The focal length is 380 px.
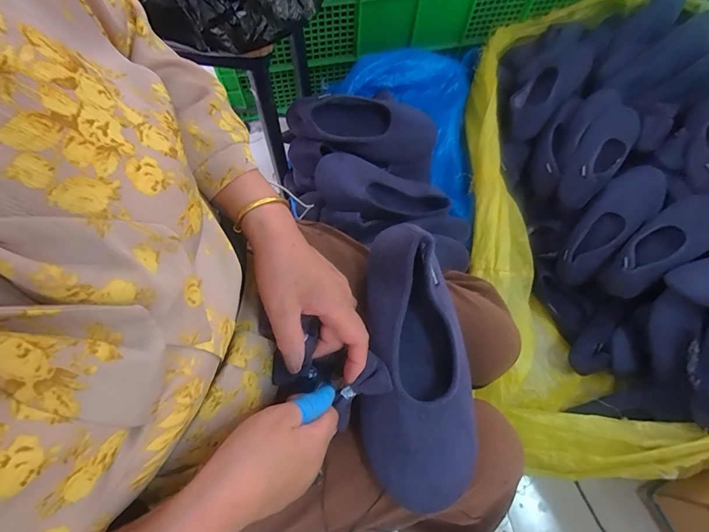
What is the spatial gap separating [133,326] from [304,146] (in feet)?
1.641

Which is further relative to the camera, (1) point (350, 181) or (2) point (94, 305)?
(1) point (350, 181)

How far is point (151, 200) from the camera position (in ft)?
0.681

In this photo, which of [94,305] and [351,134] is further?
[351,134]

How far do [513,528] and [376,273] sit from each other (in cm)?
69.3

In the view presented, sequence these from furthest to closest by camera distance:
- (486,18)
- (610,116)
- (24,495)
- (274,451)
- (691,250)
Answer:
(486,18) → (610,116) → (691,250) → (274,451) → (24,495)

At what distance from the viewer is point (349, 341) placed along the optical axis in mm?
326

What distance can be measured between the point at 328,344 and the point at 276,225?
11.4cm

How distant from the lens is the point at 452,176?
2.743 feet

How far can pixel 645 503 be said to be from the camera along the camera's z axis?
0.760 m

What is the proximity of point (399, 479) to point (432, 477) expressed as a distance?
29 millimetres

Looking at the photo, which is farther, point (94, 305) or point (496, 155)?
point (496, 155)

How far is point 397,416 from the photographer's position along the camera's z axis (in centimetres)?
32.7

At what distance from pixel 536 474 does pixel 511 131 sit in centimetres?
75.1

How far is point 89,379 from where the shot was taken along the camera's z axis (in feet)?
0.584

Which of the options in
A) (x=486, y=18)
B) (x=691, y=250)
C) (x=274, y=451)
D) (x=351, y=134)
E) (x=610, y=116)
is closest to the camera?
(x=274, y=451)

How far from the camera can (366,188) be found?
0.642 meters

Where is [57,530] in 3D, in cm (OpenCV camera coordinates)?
(-14.7, 13.1, 18.7)

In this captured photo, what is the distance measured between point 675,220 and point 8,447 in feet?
3.308

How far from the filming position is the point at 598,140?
807 millimetres

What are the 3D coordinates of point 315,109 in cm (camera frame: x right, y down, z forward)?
(-6.3, -25.6, 61.9)

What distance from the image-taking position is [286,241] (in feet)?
1.051

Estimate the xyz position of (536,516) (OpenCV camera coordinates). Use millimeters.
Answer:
(368, 505, 763)
